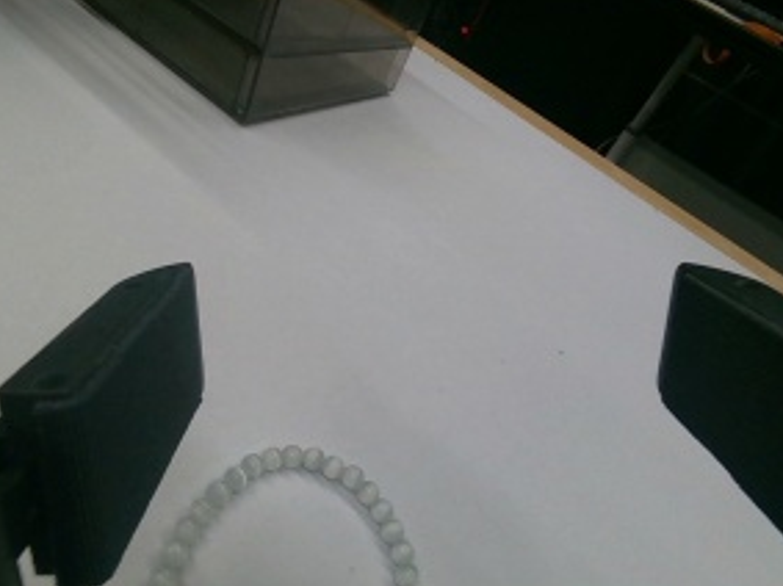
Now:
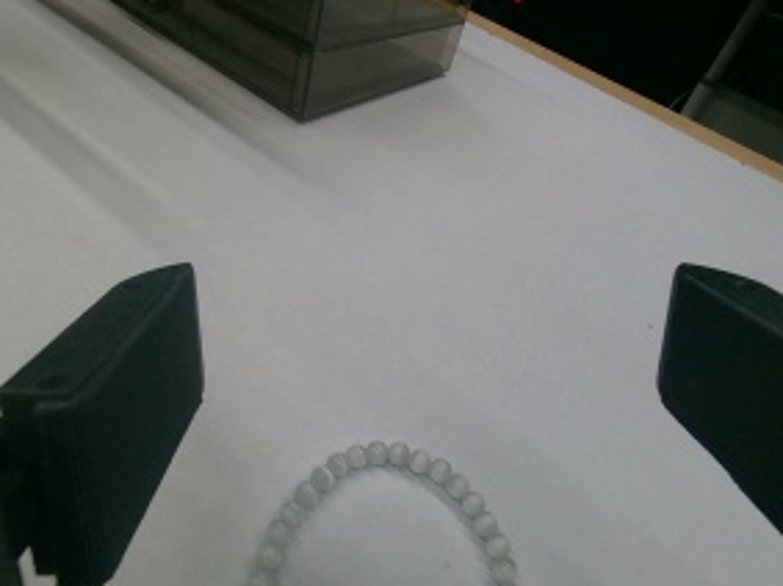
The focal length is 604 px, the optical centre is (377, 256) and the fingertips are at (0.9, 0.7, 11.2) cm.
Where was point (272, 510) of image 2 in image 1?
[181, 508]
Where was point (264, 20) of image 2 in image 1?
[215, 19]
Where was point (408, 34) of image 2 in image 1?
[357, 51]
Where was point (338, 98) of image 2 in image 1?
[283, 105]
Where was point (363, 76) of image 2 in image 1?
[309, 86]
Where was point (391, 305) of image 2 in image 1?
[317, 313]
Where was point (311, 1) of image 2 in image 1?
[264, 6]
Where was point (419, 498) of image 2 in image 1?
[329, 503]
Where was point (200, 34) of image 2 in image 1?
[148, 24]
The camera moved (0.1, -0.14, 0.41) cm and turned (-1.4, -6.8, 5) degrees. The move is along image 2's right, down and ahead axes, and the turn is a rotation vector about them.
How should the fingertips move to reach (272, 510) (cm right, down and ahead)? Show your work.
Match in image 1: (181, 508)
Lens distortion: small, but the parallax is too slight for a reliable depth
Depth by eye ≈ 14.0 cm
Right of the camera = (x - centre x) · depth / focal length = (272 - 377) · 14.0 / 604 = -2.4 cm
Down from the camera = (y - centre y) · depth / focal length = (510 - 256) · 14.0 / 604 = 5.9 cm
From the fingertips = (right, down, depth) - fingertips = (-2.4, 5.9, 14.0) - (0.9, 0.7, 11.2) = (-3.3, 5.2, 2.8) cm
Between the fingers? no
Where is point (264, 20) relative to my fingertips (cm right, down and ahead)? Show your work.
Match in image 1: (215, 19)
Lens distortion: small
Corrected for the turn = (215, 19) rotated by (1.4, 6.8, -5) degrees = (268, 20)
Shift in x = 268 - 264 = 4 px, too small to triangulate
Depth by eye ≈ 27.4 cm
Right of the camera = (x - centre x) · depth / focal length = (264 - 377) · 27.4 / 604 = -5.1 cm
Down from the camera = (y - centre y) · depth / focal length = (20 - 256) · 27.4 / 604 = -10.7 cm
From the fingertips = (right, down, depth) - fingertips = (-5.1, -10.7, 27.4) - (0.9, 0.7, 11.2) = (-6.0, -11.4, 16.2) cm
Between the fingers? no
